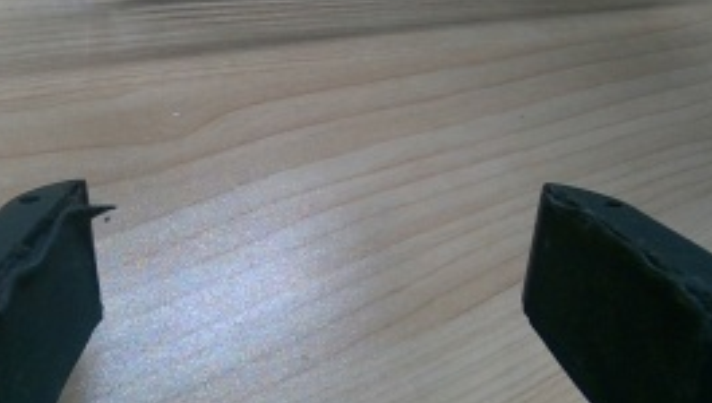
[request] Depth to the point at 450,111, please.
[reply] Somewhere near 19.9 cm.
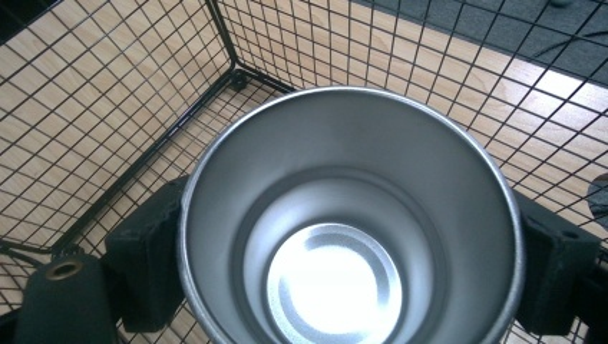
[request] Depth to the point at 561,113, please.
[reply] Somewhere near 22.0 cm.
